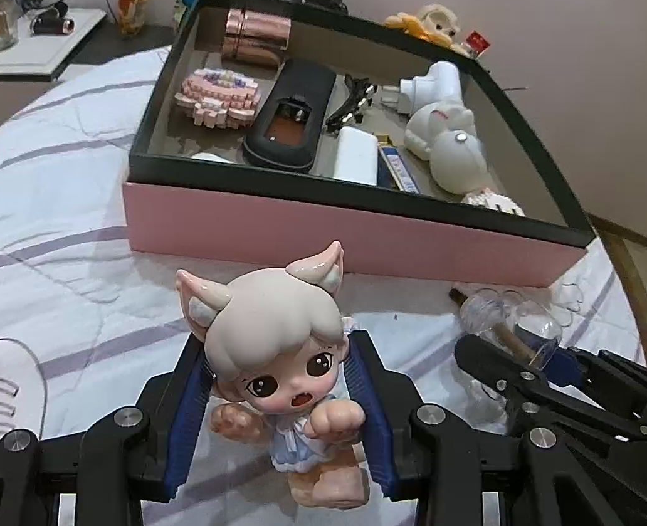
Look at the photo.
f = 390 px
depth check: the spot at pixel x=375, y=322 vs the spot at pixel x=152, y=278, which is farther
The spot at pixel x=375, y=322.

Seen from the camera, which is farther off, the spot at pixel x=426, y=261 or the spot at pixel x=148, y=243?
The spot at pixel x=426, y=261.

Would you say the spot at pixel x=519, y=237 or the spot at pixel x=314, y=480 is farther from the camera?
The spot at pixel x=519, y=237.

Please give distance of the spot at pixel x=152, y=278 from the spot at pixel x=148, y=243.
Approx. 0.016 meters.

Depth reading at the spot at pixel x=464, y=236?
Approx. 0.188 meters.

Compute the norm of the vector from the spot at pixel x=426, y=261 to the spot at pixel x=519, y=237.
Approx. 0.057 meters.

